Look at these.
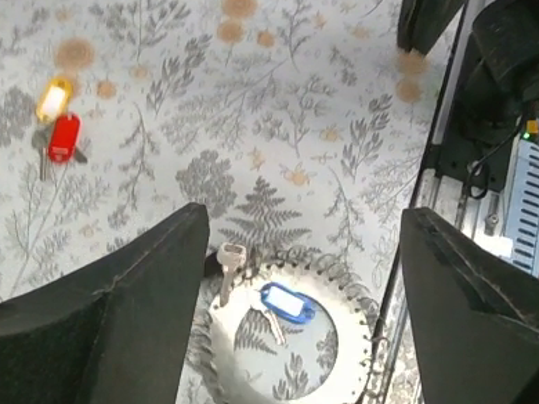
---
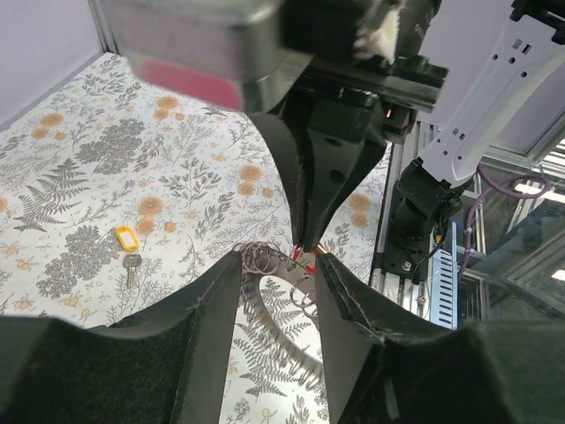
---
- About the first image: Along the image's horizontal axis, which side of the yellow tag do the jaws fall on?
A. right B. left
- A.
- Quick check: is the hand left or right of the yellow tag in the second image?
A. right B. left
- A.
